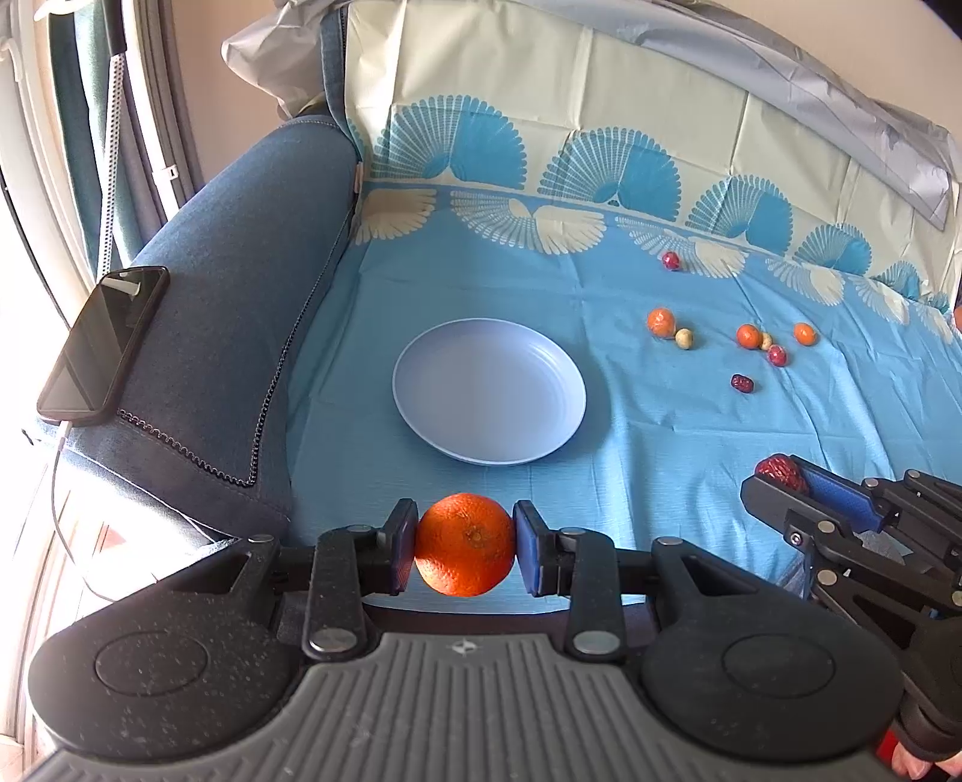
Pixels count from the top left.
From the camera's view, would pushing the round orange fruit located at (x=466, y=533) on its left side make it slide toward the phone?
No
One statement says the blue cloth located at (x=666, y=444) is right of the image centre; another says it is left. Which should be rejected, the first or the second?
The second
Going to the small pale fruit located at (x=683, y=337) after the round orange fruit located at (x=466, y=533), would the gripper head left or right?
Right
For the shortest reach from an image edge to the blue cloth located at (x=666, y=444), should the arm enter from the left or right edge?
Right
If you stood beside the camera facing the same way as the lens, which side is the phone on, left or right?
Left
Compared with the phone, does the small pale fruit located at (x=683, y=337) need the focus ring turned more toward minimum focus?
No
